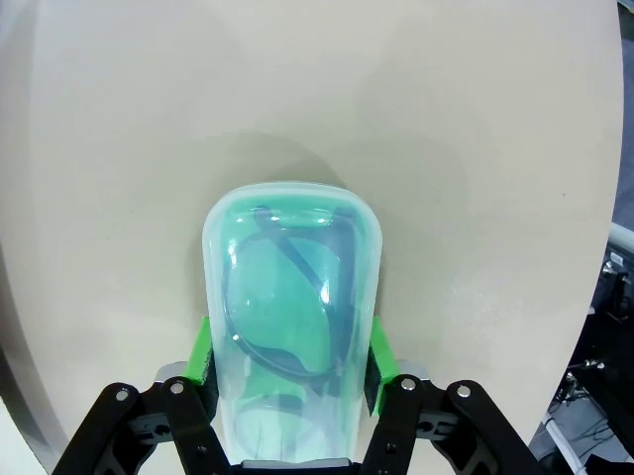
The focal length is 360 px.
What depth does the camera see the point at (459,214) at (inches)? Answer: approx. 5.6 in
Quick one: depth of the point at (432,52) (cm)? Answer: approx. 12.0 cm
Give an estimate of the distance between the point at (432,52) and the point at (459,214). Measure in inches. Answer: approx. 2.6 in
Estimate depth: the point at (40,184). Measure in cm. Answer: approx. 13.1 cm
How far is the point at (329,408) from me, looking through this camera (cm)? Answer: approx. 13.0 cm
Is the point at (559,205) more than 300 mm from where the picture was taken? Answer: no
